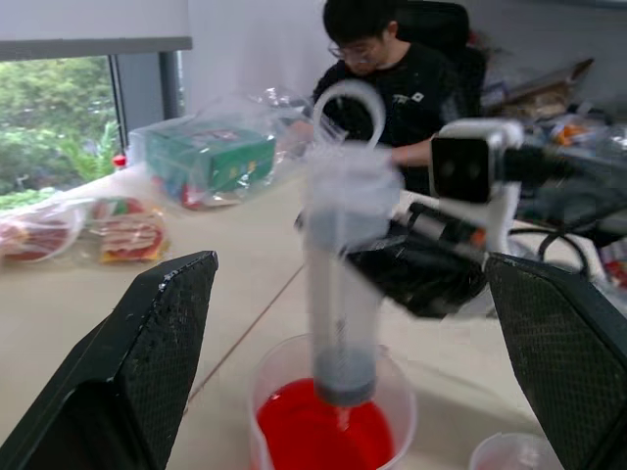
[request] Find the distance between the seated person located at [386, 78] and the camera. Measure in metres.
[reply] 1.133
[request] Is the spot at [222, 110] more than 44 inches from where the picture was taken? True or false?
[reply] false
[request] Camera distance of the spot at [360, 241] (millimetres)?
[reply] 163
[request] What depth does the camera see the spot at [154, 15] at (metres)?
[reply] 0.805
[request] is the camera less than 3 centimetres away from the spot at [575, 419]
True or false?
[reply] false
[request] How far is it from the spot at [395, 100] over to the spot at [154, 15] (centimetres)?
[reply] 66.9
